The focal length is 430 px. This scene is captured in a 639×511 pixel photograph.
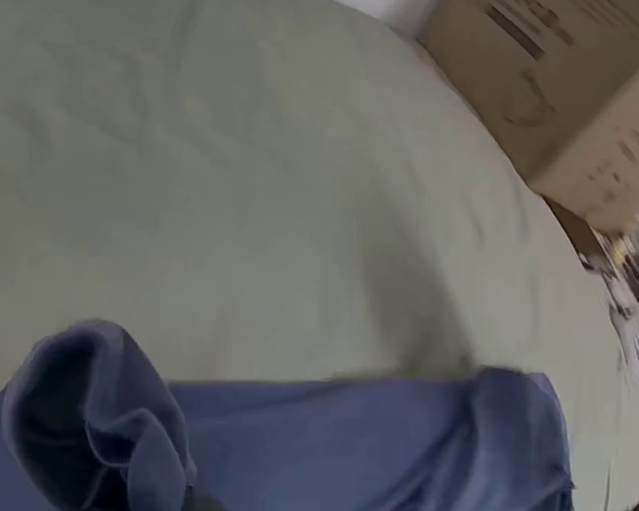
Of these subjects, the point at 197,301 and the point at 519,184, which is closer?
the point at 197,301

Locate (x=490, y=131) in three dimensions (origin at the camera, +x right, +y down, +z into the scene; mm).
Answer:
(399, -276, 934)

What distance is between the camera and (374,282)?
41.7cm

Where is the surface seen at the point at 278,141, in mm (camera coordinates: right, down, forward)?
(-40, -126, 474)

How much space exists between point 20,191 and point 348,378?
0.963ft

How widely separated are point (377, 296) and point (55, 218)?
0.29m

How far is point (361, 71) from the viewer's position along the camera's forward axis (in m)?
0.78

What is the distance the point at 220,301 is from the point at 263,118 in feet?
0.87

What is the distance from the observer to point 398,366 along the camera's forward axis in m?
0.37

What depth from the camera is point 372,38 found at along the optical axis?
995mm

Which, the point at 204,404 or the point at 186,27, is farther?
the point at 186,27

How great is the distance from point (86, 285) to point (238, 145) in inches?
9.15

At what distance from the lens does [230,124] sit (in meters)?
0.45

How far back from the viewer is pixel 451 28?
3.429 feet

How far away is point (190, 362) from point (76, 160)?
197 mm

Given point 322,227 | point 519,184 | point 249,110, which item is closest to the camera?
point 322,227

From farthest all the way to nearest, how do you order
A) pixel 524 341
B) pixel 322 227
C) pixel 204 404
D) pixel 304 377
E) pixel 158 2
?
pixel 158 2
pixel 524 341
pixel 322 227
pixel 304 377
pixel 204 404

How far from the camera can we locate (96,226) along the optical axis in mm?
286

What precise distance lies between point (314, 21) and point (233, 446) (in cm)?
88.5

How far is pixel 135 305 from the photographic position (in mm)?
267

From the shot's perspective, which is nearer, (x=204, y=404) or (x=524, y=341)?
(x=204, y=404)

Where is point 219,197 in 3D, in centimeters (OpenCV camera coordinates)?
(-8.5, -5.2, 37.2)

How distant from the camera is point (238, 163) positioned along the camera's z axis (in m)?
0.41
